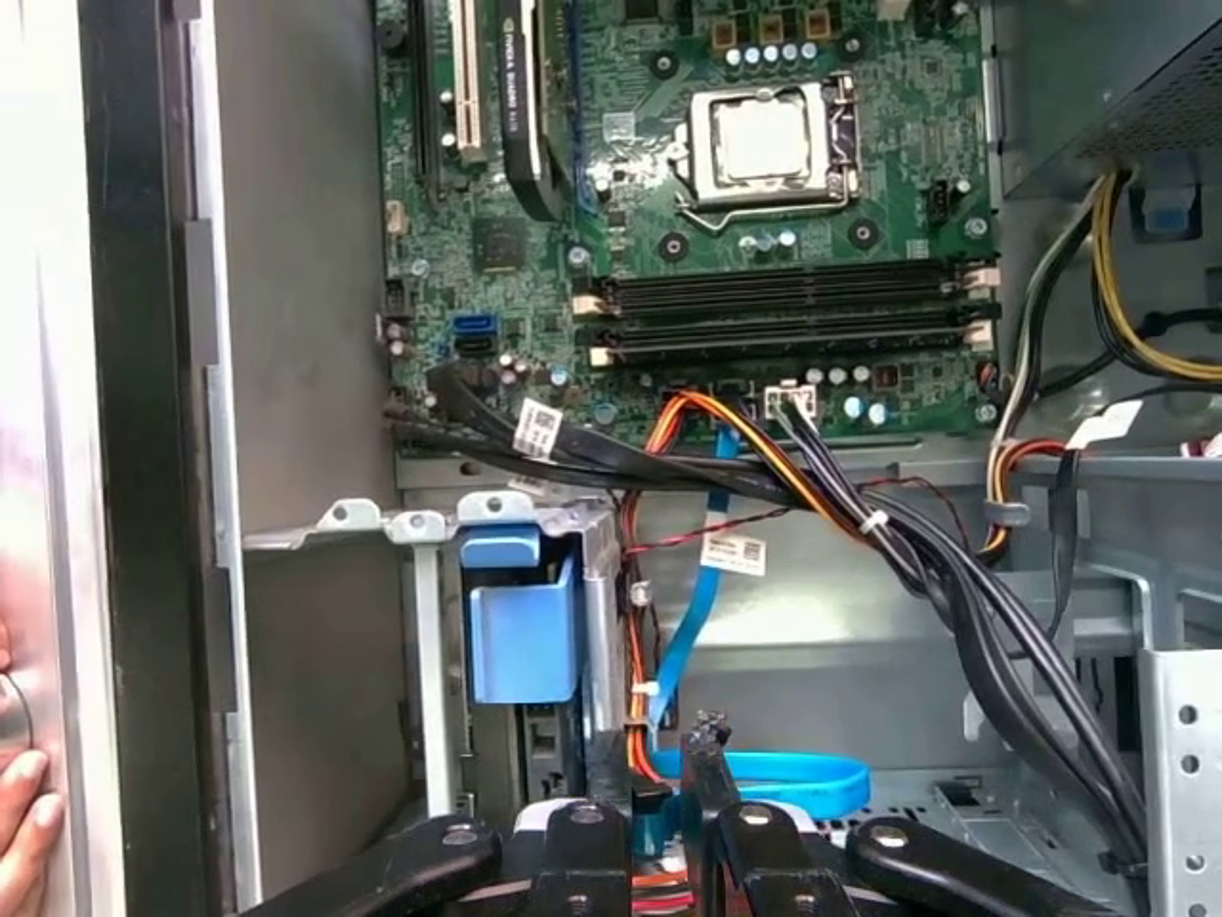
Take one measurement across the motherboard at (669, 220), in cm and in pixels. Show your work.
Real span ≈ 24.1 cm
Edges: (386, 220), (991, 220)
Span in pixels = 991 - 386 = 605 px
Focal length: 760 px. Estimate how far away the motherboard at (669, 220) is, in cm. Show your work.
Depth = focal length * real span / span in pixels = 760 * 24.1 / 605 = 30.3 cm
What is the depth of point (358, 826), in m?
0.260
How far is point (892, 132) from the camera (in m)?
0.296
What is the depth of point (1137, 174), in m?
0.277
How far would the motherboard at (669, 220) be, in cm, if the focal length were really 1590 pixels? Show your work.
Depth = focal length * real span / span in pixels = 1590 * 24.1 / 605 = 63.3 cm
